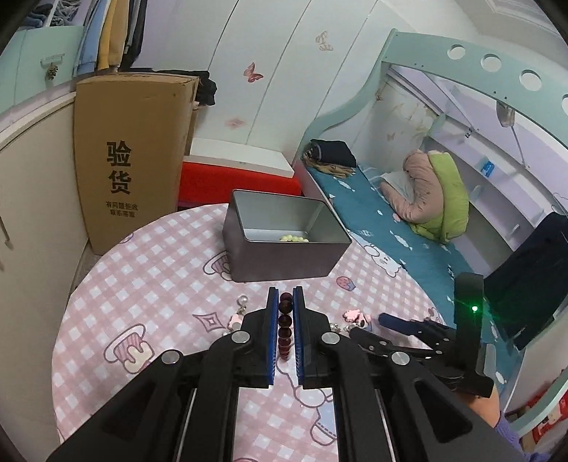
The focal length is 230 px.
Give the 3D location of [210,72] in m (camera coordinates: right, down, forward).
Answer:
(-0.445, -0.960, 1.078)

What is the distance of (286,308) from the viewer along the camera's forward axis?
0.384ft

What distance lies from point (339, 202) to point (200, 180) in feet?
2.54

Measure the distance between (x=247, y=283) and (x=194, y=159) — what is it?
3.551 feet

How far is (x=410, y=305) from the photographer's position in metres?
0.33

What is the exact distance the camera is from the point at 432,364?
14.0 cm

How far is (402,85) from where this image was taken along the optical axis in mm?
1348

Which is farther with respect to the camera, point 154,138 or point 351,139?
point 351,139

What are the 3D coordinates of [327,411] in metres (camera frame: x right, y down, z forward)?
(0.042, 0.178, 0.169)

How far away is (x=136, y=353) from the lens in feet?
0.50

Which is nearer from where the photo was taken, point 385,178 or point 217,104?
point 217,104

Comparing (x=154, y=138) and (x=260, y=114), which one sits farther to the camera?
(x=260, y=114)

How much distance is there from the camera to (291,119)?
1.44m

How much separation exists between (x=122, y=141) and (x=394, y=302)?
898 mm

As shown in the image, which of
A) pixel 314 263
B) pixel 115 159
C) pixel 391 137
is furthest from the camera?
pixel 391 137

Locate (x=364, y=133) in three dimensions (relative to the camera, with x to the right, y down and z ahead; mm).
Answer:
(635, -784, 1614)

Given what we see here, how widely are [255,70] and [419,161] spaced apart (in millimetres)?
1259

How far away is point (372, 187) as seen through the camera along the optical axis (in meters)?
1.62

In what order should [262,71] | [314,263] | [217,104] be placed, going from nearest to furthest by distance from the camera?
[314,263] → [262,71] → [217,104]

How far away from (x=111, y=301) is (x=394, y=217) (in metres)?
1.52

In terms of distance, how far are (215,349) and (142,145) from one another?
0.81m

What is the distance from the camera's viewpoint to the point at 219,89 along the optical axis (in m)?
1.18

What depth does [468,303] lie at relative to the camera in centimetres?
13.2
